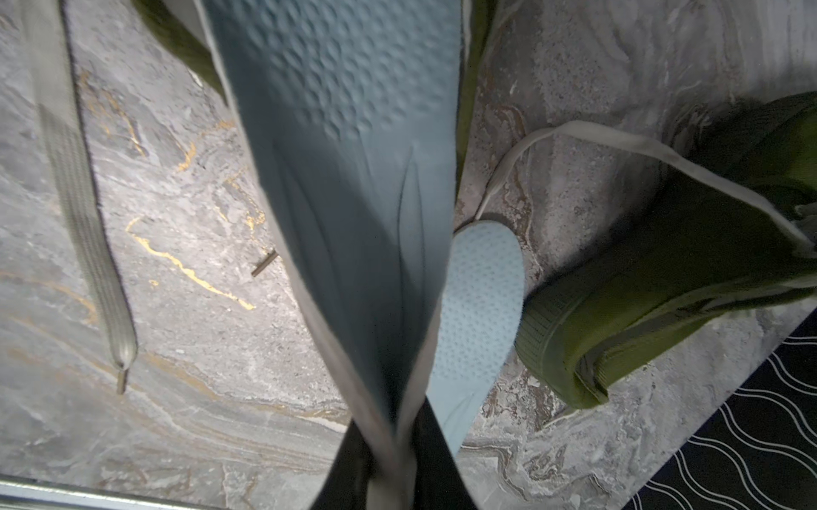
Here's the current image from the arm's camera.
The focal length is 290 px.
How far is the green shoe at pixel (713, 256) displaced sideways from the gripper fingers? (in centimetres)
16.9 cm to the right.
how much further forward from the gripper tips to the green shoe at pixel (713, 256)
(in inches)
2.9 in.
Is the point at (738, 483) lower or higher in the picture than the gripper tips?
Lower.
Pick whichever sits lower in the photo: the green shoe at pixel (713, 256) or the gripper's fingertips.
The gripper's fingertips.
